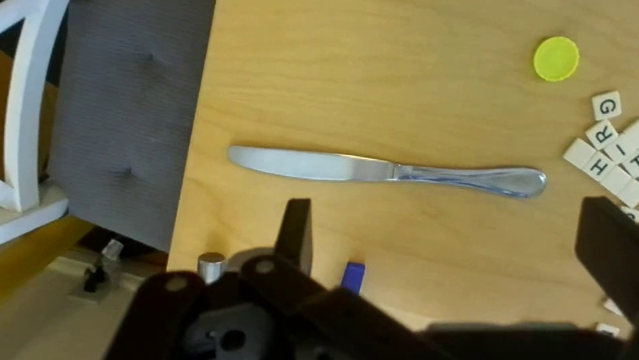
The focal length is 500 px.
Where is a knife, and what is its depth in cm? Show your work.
Position in the image: (357, 168)
Edge pixels: (230, 160), (546, 184)
Apparent size = √((546 − 230)² + (184 − 160)²) = 317 px
Real size ≈ 24.9 cm
Depth = focal length × real size / apparent size = 500 × 24.9 / 317 = 39.3 cm
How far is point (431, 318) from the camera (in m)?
0.435
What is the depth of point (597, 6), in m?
0.355
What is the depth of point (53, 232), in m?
1.036
